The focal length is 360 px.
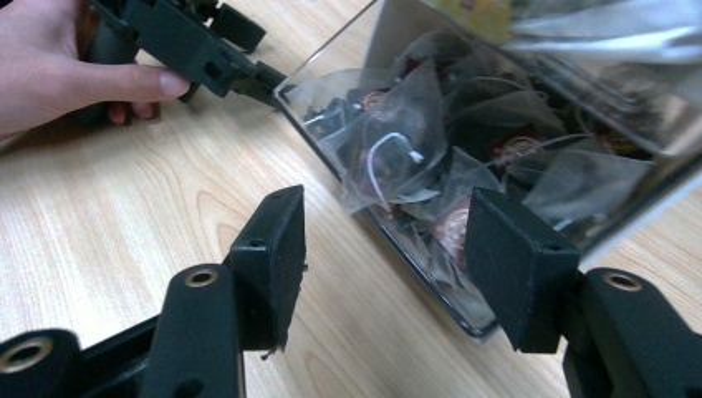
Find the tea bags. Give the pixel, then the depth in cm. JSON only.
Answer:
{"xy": [398, 156], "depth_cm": 12.9}

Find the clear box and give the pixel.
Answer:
(462, 319)

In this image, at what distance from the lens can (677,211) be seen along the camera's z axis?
234 millimetres

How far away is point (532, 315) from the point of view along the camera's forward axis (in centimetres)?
7.5

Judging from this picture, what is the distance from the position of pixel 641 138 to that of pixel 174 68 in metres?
0.216

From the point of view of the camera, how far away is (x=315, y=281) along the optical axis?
0.630 ft

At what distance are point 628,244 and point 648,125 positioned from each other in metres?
0.184

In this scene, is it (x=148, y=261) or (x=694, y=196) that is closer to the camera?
(x=148, y=261)

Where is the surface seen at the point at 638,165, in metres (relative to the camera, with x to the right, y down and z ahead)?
(0.083, -0.010, 0.103)

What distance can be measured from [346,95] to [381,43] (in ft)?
0.121

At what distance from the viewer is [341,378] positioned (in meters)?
0.164

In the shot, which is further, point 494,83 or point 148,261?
point 148,261

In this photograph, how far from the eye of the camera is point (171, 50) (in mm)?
199

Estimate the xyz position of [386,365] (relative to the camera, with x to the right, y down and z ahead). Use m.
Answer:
(0.017, 0.079, 0.169)

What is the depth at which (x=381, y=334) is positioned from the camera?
0.582ft

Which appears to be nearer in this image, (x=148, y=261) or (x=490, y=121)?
(x=490, y=121)

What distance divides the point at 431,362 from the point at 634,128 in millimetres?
134

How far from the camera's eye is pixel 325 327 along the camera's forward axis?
7.00 inches

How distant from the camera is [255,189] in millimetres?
225
